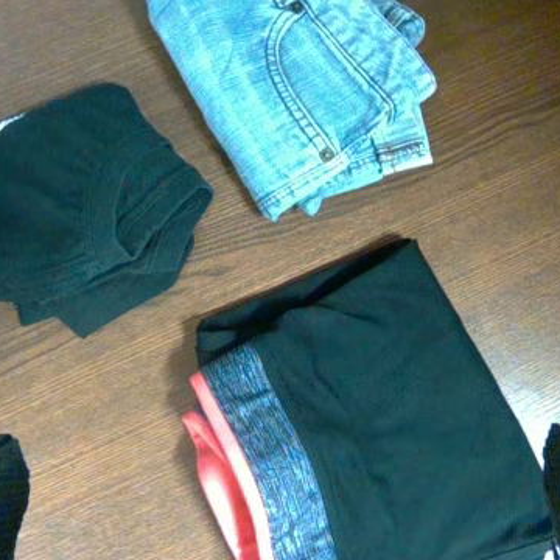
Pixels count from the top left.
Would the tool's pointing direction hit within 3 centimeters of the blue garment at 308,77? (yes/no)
no
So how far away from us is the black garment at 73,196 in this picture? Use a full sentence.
In camera coordinates, the black garment at 73,196 has a depth of 34 centimeters.
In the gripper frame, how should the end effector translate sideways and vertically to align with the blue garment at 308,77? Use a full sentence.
The in-plane displacement from the gripper axis to the blue garment at 308,77 amounts to 3 centimeters right and 5 centimeters up.
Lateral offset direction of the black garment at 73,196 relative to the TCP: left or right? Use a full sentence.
The side of the gripper that the black garment at 73,196 is on is the left.
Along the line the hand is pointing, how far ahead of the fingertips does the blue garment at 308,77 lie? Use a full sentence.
Moving straight along its axis, the tool tip reaches the level of the blue garment at 308,77 after 31 centimeters.
